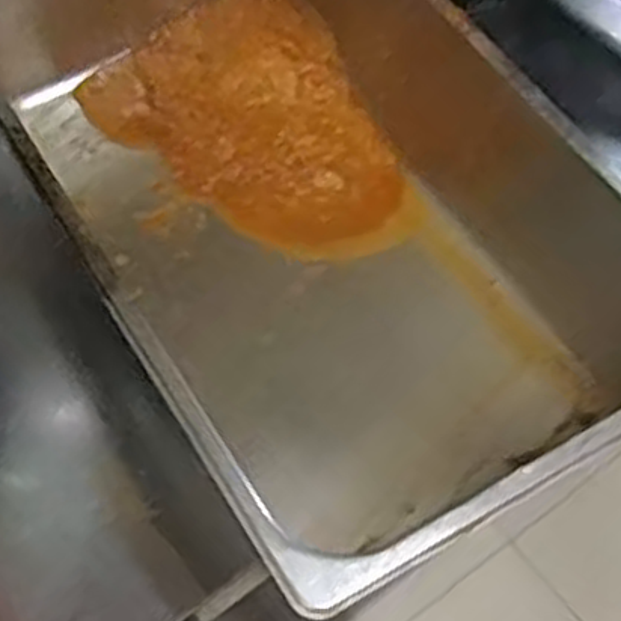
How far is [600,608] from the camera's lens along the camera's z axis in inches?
60.34

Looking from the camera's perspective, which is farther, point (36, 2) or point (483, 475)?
point (36, 2)

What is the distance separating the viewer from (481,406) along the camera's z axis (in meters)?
0.720

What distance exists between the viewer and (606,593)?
153.2cm

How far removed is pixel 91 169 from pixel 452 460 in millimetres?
353

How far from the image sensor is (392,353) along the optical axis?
735 millimetres

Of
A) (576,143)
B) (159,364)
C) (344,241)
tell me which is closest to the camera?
(159,364)

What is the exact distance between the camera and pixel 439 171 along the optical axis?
798 millimetres

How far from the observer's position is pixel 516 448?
706mm

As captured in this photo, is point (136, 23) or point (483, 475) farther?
point (136, 23)

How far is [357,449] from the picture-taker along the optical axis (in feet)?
2.345

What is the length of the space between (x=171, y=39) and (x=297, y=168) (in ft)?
0.530

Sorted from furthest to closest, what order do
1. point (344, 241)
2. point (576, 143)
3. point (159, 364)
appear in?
1. point (344, 241)
2. point (576, 143)
3. point (159, 364)

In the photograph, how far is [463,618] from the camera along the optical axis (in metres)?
1.515

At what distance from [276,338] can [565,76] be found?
381mm

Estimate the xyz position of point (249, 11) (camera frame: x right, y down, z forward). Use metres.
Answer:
(-0.053, -0.256, 0.864)

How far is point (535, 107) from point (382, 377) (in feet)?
0.691

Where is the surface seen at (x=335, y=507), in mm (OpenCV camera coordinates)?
(16, 134, 702)

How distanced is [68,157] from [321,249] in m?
0.213

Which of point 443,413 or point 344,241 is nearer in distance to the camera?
point 443,413

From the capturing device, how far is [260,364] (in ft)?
2.400

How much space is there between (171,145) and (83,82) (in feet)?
0.332

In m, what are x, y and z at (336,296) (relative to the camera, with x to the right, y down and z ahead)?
(0.018, -0.011, 0.748)
